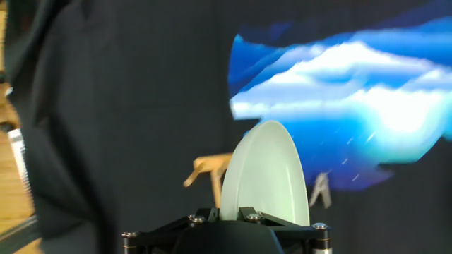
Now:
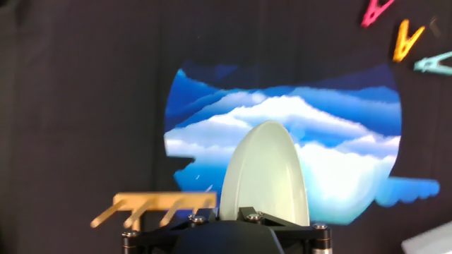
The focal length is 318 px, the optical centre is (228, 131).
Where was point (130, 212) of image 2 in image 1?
[210, 173]
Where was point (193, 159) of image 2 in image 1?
[259, 119]
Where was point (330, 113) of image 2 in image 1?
[393, 54]
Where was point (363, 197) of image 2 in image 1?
[431, 133]
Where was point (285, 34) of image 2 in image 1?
out of view
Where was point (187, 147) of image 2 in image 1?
[253, 108]
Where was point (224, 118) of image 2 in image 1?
[286, 75]
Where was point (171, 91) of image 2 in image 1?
[231, 57]
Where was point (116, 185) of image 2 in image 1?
[194, 151]
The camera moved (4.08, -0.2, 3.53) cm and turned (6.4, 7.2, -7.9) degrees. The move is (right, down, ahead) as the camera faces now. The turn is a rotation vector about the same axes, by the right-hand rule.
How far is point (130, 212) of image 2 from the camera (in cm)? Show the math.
In image 1: (210, 173)
Lens distortion: small
Without the rotation = (210, 173) rotated by (-6.4, -7.2, 7.9) degrees = (160, 205)
Parallax in x = 160 - 130 = 30 px
Pixels from centre = 160 - 228 = -68 px
Depth = (focal length * move right - pixels from centre * move ahead) / parallax = (318 * 4.08 - (-68) * 3.53) / 30 = (1297.44 - (-240.04)) / 30 = 1537.48 / 30 = 51.2 cm
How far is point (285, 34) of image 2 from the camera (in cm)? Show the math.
In image 1: out of view, so can't triangulate
Estimated depth: about 49.0 cm
